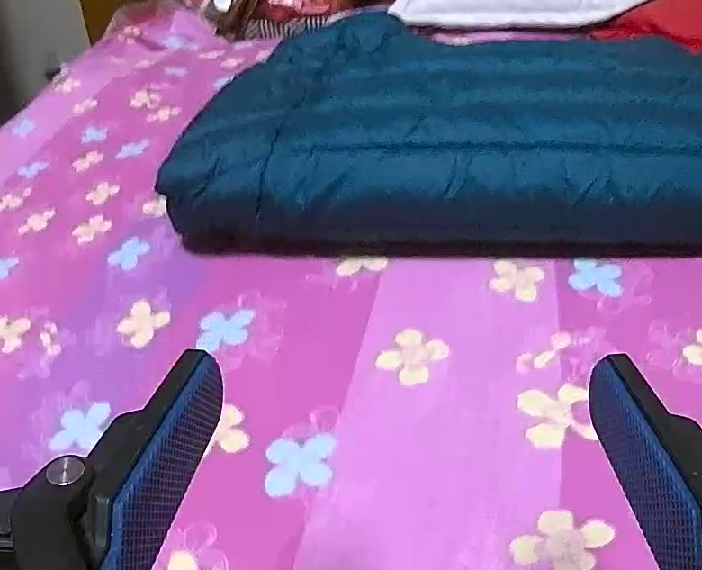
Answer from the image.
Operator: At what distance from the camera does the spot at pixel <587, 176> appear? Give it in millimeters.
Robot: 321 mm
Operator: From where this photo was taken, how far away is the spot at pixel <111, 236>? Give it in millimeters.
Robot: 451 mm
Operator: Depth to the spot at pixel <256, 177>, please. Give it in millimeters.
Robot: 365 mm
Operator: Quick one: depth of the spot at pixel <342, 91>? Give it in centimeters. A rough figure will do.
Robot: 41 cm
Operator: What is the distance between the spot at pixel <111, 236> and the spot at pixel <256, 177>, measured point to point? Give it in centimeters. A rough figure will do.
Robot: 17 cm
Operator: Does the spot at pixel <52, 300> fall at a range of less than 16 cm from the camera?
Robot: No
